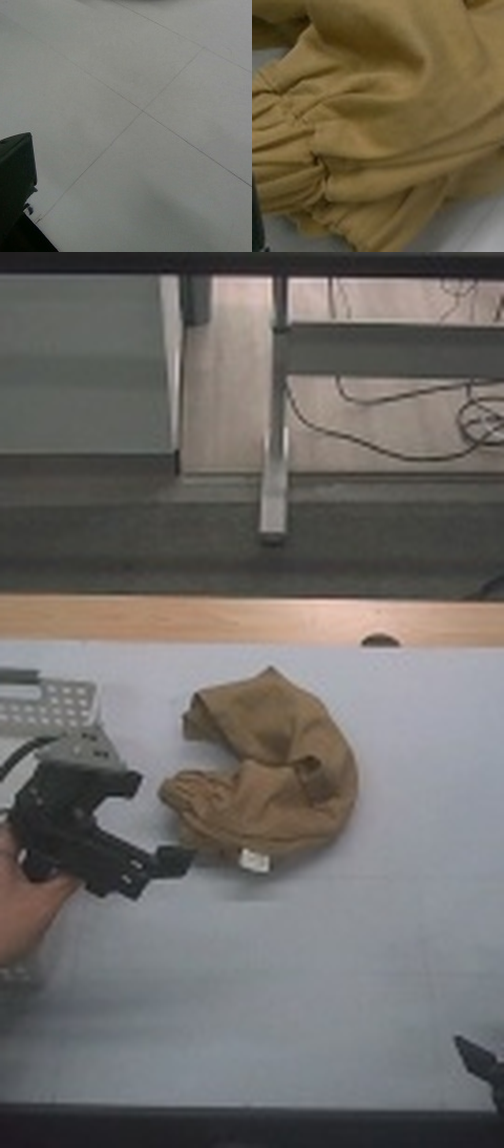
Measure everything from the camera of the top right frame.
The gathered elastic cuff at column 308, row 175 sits 7 in from the camera.
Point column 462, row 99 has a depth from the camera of 7 in.
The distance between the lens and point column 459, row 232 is 8 in.
